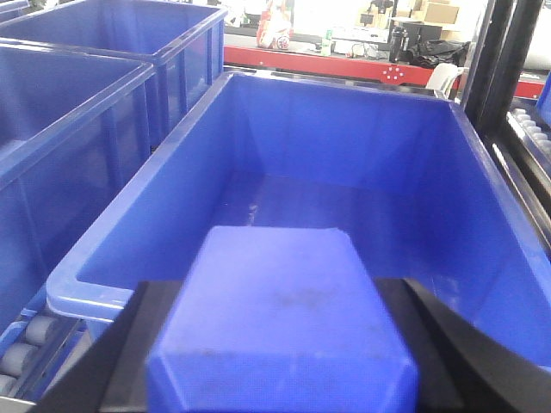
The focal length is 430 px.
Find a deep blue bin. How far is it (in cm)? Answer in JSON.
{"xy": [280, 326], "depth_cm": 7.0}
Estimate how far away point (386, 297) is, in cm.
9.9
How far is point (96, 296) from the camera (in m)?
0.269
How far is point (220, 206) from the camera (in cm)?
62.6
